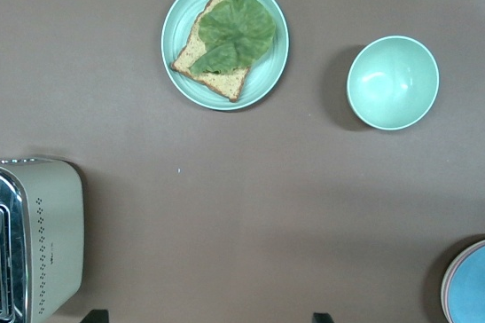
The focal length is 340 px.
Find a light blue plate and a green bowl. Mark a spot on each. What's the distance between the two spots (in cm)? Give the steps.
Light blue plate: at (266, 73), depth ≈ 55.0 cm
Green bowl: at (392, 87), depth ≈ 54.6 cm
Difference across the image ≈ 20.2 cm
Depth difference = 55.0 - 54.6 = 0.4 cm
Distance = √(difference across the image² + depth difference²) = √(20.2² + 0.4²) = 20.2 cm
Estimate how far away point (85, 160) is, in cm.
58.9
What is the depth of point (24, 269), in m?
0.441
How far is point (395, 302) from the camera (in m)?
0.613
